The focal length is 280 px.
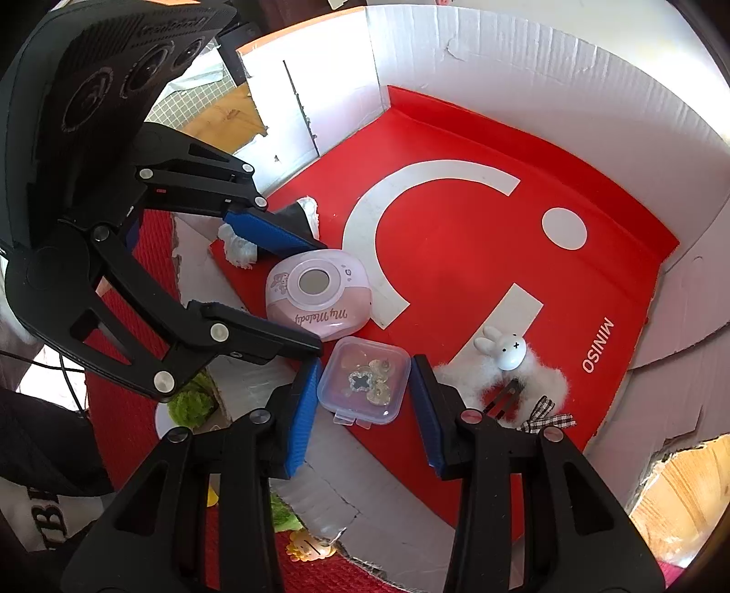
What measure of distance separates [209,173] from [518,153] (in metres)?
0.192

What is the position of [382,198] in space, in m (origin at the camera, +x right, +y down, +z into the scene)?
(0.011, -0.060, 0.162)

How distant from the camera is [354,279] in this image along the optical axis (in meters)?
0.127

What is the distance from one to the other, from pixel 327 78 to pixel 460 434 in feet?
0.740

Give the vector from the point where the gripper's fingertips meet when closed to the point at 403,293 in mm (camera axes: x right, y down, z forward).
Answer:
(18, -39, 5)

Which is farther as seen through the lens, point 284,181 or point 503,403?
point 284,181

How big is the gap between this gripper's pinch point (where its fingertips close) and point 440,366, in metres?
0.036

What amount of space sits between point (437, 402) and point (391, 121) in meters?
0.211

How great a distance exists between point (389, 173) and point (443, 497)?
18.2cm

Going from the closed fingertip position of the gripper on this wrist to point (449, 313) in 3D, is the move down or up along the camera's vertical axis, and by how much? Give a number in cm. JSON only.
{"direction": "up", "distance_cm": 2.9}

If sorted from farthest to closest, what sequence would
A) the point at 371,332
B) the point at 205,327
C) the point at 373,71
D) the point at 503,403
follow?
the point at 373,71, the point at 371,332, the point at 503,403, the point at 205,327

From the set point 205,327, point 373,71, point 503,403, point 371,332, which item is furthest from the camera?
point 373,71

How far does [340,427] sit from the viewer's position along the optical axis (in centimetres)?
10.9

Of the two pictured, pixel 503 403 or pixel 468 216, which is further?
pixel 468 216

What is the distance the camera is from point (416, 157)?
0.172m

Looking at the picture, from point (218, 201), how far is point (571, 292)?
0.595 ft

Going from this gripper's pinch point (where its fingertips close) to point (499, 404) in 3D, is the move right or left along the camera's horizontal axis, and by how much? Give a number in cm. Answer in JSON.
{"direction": "right", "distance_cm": 5.6}

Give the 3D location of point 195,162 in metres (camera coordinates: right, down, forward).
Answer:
(-0.083, -0.067, 0.109)

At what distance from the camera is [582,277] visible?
11.6 cm

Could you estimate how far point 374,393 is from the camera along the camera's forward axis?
0.104 meters

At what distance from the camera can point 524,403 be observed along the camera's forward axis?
0.330 feet

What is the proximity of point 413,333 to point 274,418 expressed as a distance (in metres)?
0.074

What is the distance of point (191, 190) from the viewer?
10.4 cm

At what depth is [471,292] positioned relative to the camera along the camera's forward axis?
0.127 meters

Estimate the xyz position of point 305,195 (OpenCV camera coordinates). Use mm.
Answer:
(-39, -69, 177)

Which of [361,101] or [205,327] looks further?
[361,101]

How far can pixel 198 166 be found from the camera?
11.2 cm
